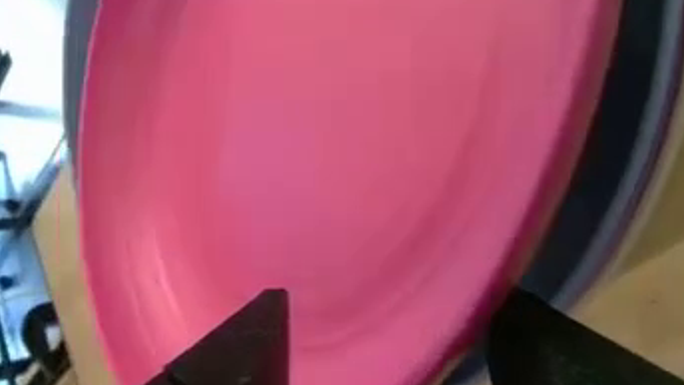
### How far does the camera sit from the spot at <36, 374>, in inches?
Its depth is about 28 inches.

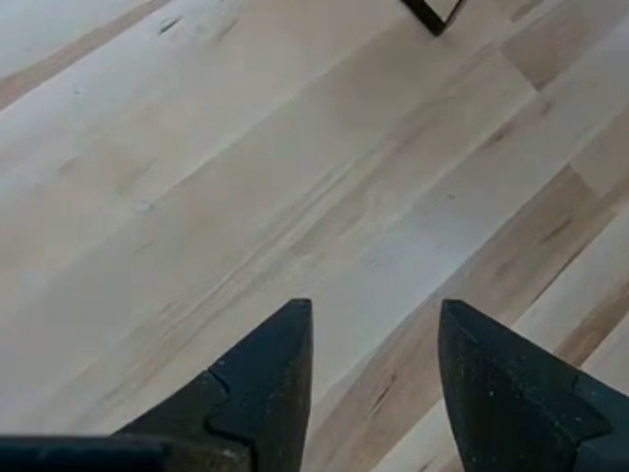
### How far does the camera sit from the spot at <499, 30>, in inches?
Its depth is about 14 inches.

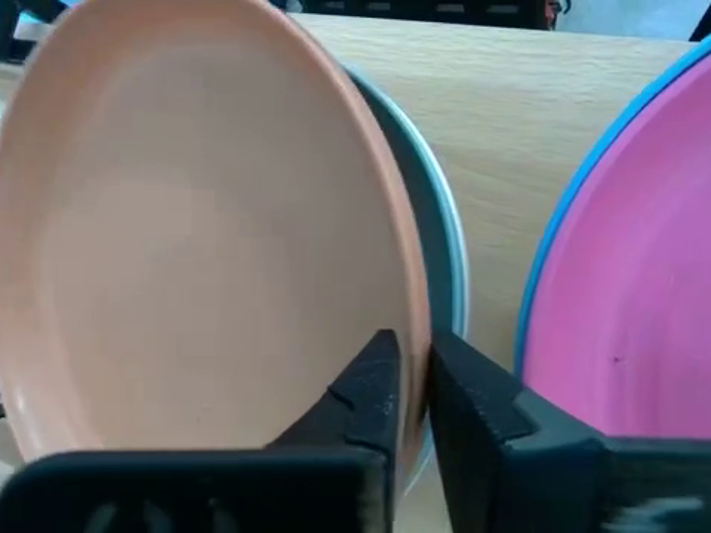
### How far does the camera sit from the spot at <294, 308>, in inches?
Its depth is about 5 inches.

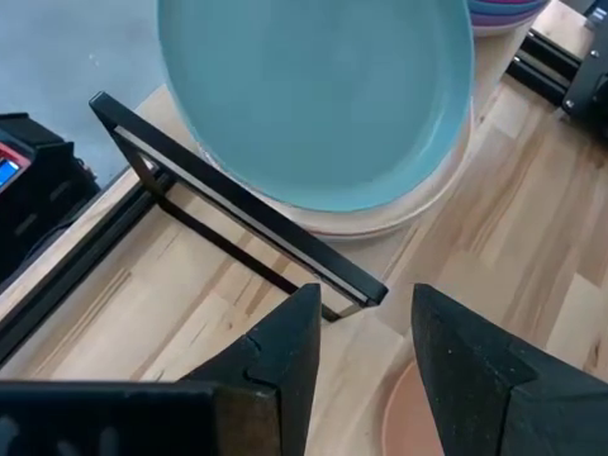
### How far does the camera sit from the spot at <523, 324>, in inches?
Its depth is about 16 inches.

